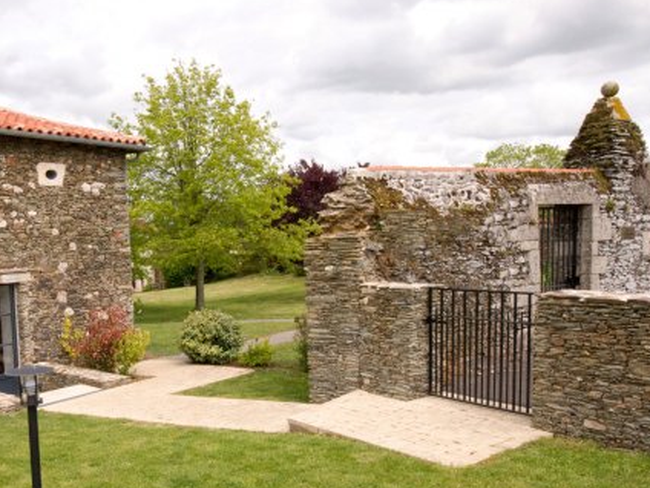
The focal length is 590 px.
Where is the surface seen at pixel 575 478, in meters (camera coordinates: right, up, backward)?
(2.29, -2.17, -5.76)

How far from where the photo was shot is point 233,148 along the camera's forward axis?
2000 centimetres

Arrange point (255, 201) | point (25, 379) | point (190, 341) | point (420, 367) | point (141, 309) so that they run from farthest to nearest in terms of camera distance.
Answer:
point (141, 309)
point (255, 201)
point (190, 341)
point (420, 367)
point (25, 379)

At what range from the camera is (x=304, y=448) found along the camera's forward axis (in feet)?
21.7

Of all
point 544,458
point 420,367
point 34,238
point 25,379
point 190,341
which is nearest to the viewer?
point 25,379

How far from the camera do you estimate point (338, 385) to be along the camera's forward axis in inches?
369

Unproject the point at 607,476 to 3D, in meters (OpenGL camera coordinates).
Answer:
(2.59, -2.16, -5.81)

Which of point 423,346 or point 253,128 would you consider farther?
point 253,128

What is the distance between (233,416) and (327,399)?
157 cm

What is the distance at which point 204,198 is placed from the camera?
20.5m

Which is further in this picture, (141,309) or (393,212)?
(141,309)

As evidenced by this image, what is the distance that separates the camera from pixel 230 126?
20.3m

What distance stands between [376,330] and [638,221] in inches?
289

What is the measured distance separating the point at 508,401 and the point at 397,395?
1.46 meters

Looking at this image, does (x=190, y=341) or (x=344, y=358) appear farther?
(x=190, y=341)

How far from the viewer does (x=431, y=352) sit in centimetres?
858

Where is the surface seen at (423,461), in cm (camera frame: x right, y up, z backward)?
(99, -222, -615)

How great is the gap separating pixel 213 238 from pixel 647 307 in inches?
577

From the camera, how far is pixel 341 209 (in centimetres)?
957

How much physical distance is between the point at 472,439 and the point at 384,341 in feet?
7.52

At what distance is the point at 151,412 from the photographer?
29.7 ft

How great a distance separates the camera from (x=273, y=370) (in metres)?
12.7

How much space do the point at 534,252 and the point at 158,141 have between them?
44.2 feet
